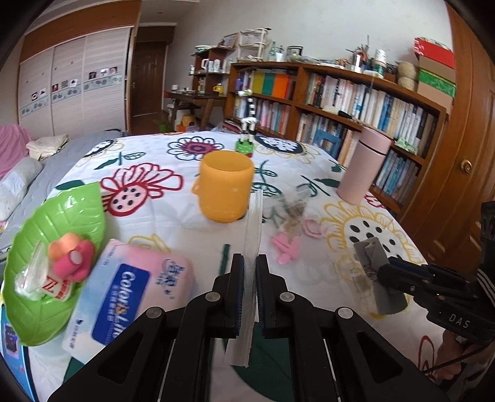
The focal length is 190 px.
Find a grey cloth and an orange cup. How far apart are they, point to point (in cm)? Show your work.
Grey cloth: at (371, 256), depth ≈ 14.9 cm
Orange cup: at (225, 189), depth ≈ 22.0 cm
Gap across the image ≈ 15.7 cm
Depth gap = 22.0 − 14.9 = 7.1 cm
Straight-line distance = √(gap across the image² + depth gap²) = √(15.7² + 7.1²) = 17.2 cm
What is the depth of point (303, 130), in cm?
108.0
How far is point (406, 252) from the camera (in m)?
0.268
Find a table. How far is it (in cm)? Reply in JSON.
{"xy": [155, 213], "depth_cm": 25.2}
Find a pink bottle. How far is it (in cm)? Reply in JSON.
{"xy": [362, 167], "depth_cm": 31.6}
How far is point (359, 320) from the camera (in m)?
0.056
